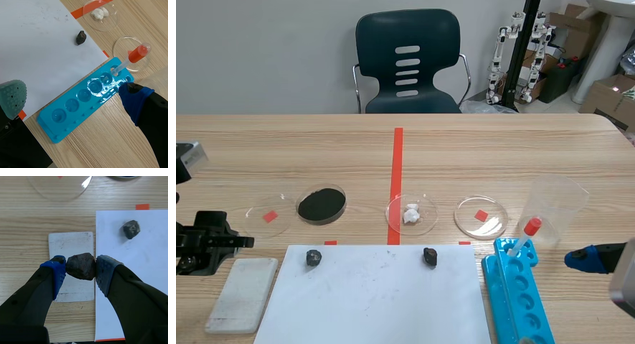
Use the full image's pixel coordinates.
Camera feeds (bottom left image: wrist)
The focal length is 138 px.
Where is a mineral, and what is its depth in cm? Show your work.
Pixel: (81, 265)
Edge pixels: (65, 266), (95, 266)
Span in the image = 95 - 65 = 30 px
Actual span ≈ 3.0 cm
Distance = focal length · actual span / span in the image = 138 · 3.0 / 30 = 13.8 cm
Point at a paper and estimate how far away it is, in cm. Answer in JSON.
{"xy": [152, 246], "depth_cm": 20.7}
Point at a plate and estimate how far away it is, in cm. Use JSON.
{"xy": [70, 244], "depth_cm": 19.2}
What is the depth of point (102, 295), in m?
0.217
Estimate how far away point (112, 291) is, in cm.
11.7
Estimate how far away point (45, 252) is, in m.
0.205
